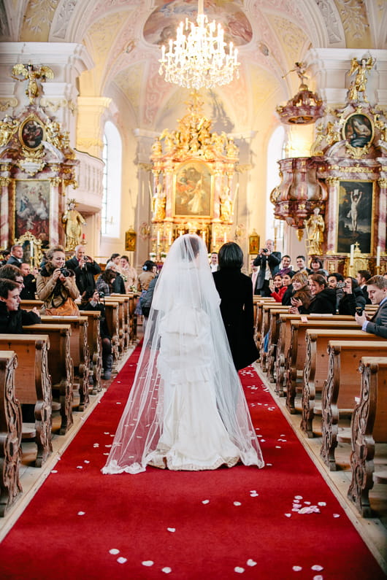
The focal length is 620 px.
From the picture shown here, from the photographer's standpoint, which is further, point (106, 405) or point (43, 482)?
point (106, 405)

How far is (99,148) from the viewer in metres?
19.7

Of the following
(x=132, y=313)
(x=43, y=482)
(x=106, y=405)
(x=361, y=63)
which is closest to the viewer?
(x=43, y=482)

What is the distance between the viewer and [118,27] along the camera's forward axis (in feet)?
61.1

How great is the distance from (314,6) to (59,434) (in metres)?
13.4

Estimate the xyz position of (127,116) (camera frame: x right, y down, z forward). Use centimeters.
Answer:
(-243, -640, 2284)

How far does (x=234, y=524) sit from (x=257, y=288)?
9228 mm

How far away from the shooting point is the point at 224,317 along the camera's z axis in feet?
17.0

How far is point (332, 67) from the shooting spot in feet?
49.6

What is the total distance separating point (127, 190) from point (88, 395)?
16935 mm

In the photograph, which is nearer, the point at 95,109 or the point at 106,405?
the point at 106,405

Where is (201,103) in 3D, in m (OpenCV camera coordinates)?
(0.28, -6.29, 20.88)

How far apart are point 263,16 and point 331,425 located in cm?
1634

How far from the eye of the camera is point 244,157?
76.2 feet

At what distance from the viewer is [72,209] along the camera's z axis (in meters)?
14.9

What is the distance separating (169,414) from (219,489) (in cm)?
76

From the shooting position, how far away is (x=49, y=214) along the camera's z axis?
14.5m

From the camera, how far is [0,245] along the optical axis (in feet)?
47.1

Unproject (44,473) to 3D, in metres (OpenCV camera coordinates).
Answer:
(-1.07, 1.31, 4.45)

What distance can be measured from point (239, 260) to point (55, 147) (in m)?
10.4

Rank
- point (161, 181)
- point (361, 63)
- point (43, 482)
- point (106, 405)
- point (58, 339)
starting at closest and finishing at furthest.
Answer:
point (43, 482) → point (58, 339) → point (106, 405) → point (361, 63) → point (161, 181)

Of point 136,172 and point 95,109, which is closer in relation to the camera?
point 95,109

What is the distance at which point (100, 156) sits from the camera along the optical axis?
19.9m
